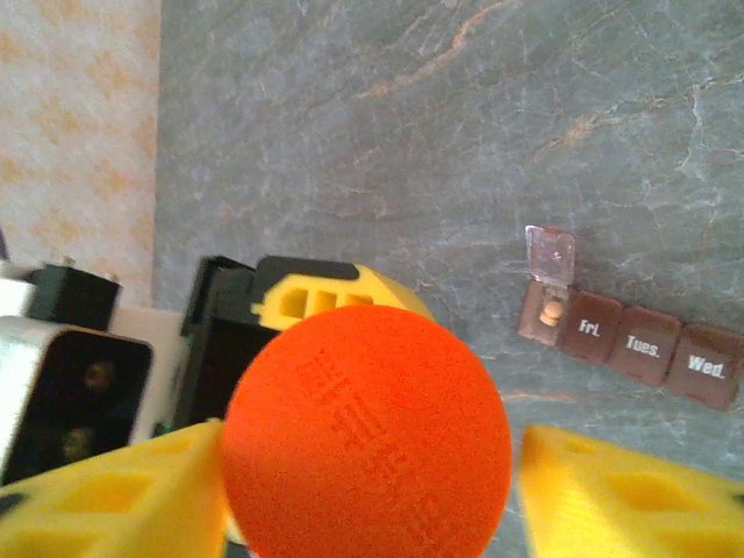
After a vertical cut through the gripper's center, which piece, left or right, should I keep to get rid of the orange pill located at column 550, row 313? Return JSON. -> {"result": "left"}
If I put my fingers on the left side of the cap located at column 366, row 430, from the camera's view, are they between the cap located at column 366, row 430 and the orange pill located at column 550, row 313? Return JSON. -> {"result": "no"}
